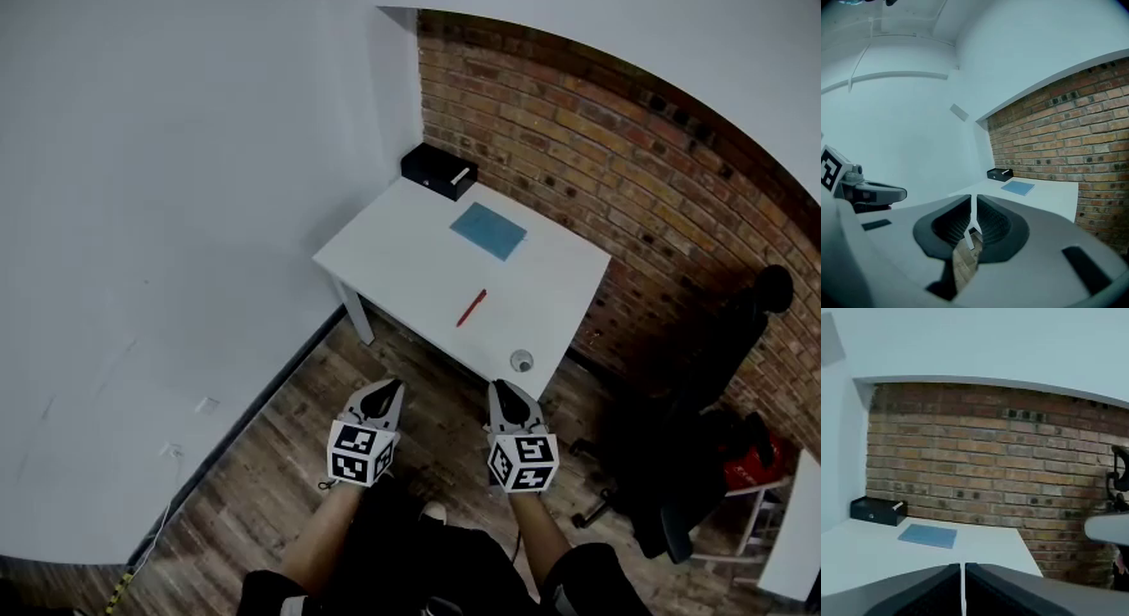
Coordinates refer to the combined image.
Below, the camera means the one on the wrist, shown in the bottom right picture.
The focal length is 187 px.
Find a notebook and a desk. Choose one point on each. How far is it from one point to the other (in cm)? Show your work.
Notebook: at (928, 537), depth ≈ 73.5 cm
Desk: at (883, 547), depth ≈ 61.4 cm
Offset across the image ≈ 14.2 cm
Depth offset = 73.5 - 61.4 = 12.1 cm
Distance = √(offset across the image² + depth offset²) = √(14.2² + 12.1²) = 18.7 cm
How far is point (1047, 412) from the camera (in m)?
0.854
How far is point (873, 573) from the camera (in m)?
0.464
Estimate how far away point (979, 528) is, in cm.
87.8
